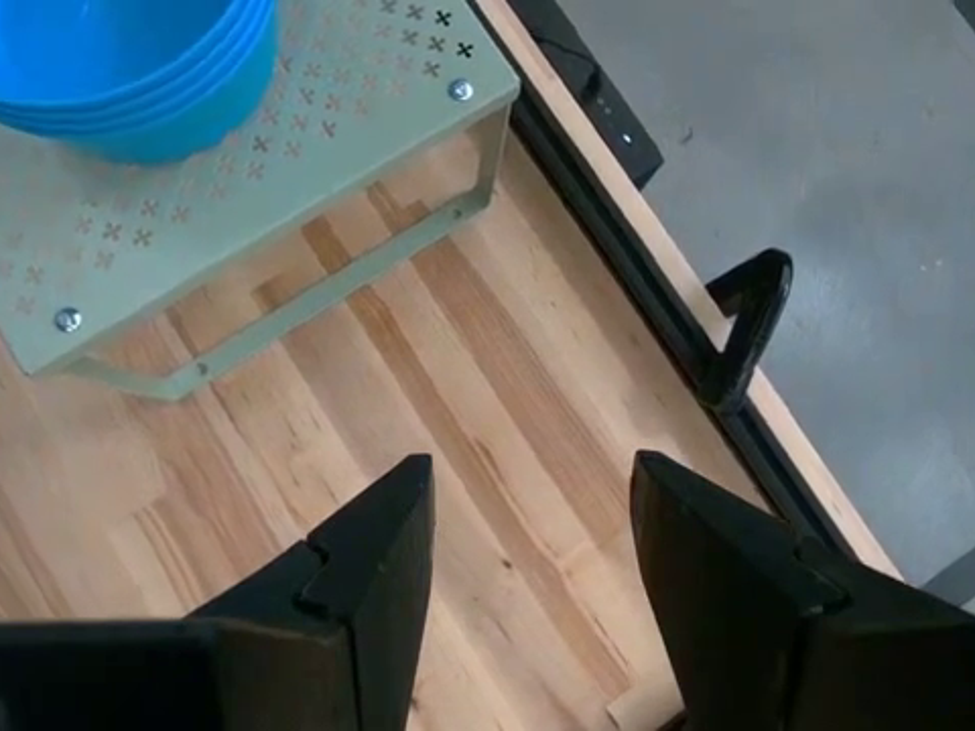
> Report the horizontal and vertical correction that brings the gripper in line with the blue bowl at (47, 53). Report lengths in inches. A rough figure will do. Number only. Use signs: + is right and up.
-6, 3
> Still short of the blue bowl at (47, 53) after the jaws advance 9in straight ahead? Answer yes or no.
no
